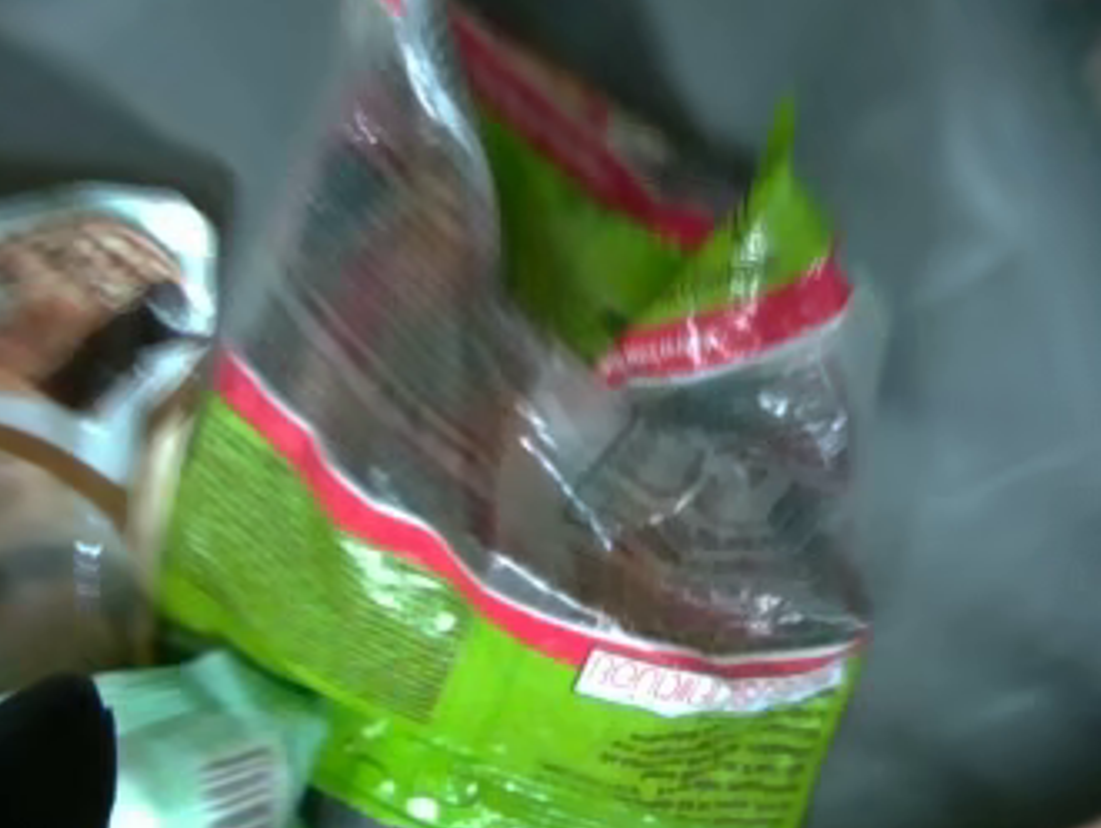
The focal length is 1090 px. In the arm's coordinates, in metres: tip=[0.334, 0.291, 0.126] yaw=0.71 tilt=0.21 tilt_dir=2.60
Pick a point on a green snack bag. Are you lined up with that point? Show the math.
Green snack bag: at (188, 706)
Spot straight below the gripper: (641, 428)
Gap right in the picture ~ -0.076 m
Gap up in the picture ~ -0.049 m
Picture right, in the arm's axes = (cos(yaw), sin(yaw)) = (cos(0.71), sin(0.71)) = (0.758, 0.652)
Picture up, in the arm's axes = (-sin(yaw), cos(yaw)) = (-0.652, 0.758)
Move = gap right * picture right + gap up * picture up = -0.076 * (0.758, 0.652) + (-0.049) * (-0.652, 0.758) = (-0.026, -0.087) m
Target = tip + move = (0.334, 0.291) + (-0.026, -0.087) = (0.308, 0.204) m
Length of the move = sqrt((-0.026)**2 + (-0.087)**2) = 0.091 m
Lined up (within 0.02 m)? 0.091 >= 0.02, so no
